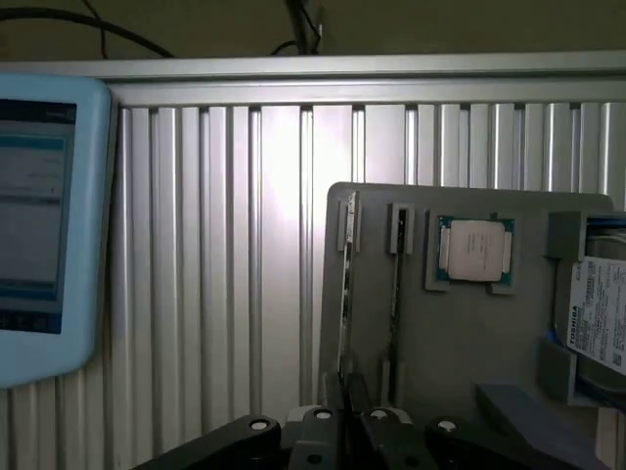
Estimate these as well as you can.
Q1. What's the camera's distance to point (x=420, y=106)?
A. 11.4 inches B. 18.4 inches
A1. A.

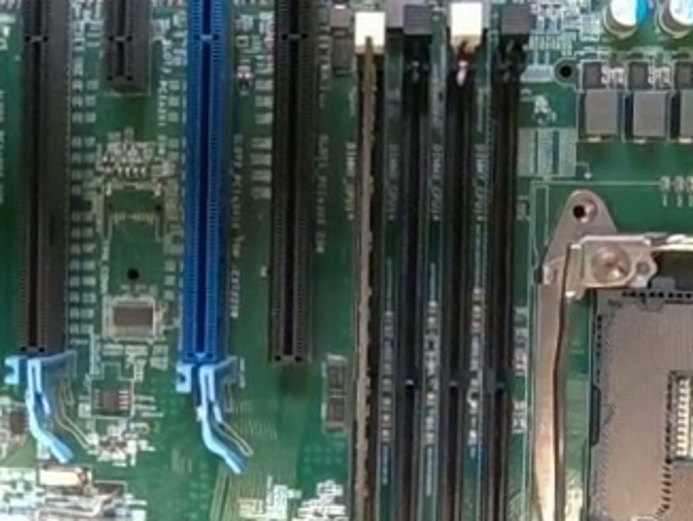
Q2. What's the camera's distance to point (x=311, y=220)?
A. 16.9 inches B. 3.7 inches C. 7.9 inches
A2. C.

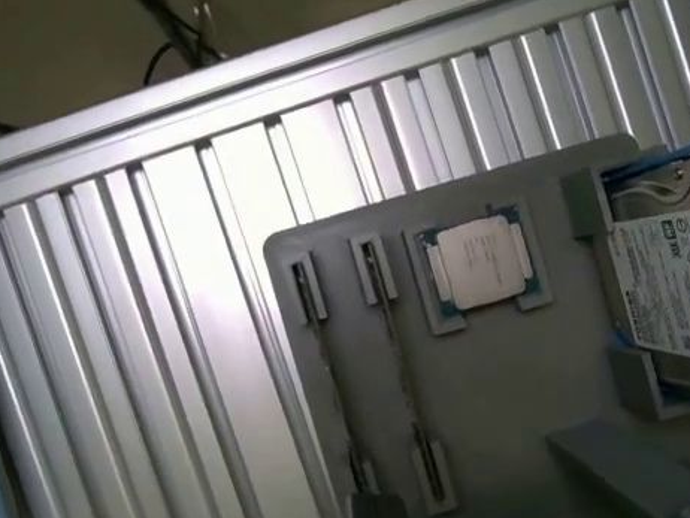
Q3. What's the camera's distance to point (x=530, y=318)?
A. 12.3 inches B. 1.7 inches C. 3.3 inches D. 6.4 inches
A3. A.

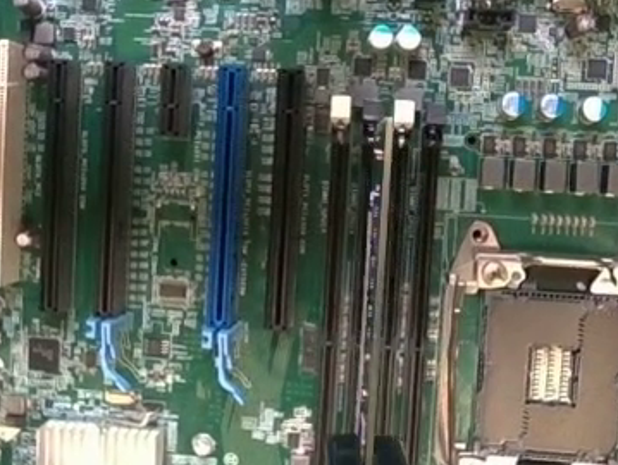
Q4. What's the camera's distance to point (x=534, y=367)?
A. 20.6 inches B. 9.4 inches
A4. B.

